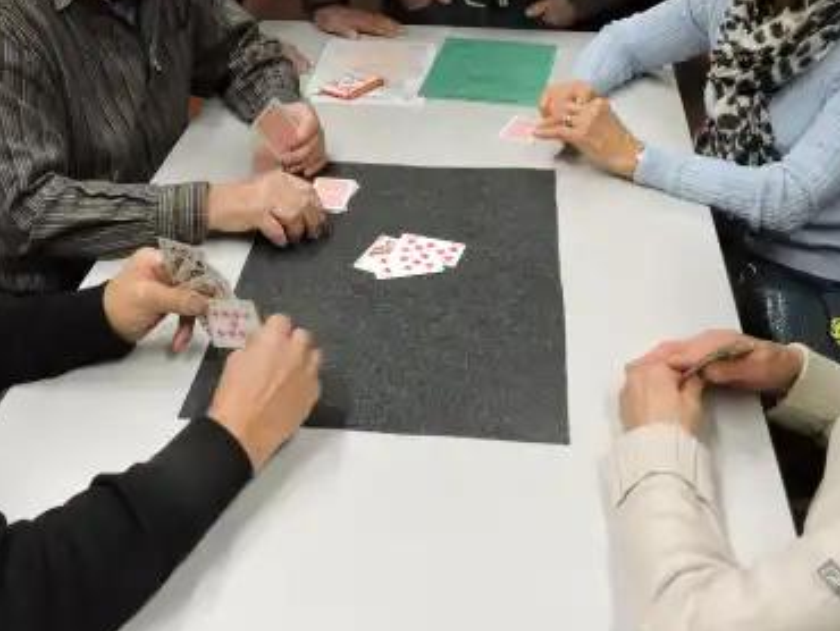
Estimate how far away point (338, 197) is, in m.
1.774
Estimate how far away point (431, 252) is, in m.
1.610
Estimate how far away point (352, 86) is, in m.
2.164
